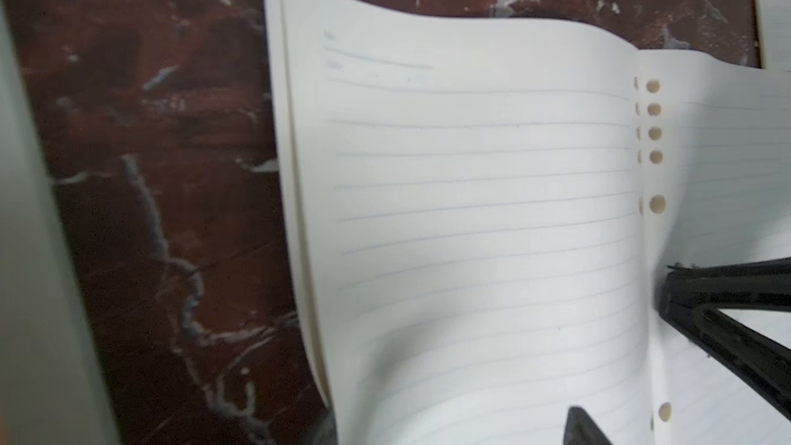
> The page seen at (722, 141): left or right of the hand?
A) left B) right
B)
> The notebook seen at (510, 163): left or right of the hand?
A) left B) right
B)
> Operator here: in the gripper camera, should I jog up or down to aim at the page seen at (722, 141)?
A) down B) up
B)
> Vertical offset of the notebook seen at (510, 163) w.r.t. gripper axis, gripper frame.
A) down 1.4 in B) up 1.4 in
B)
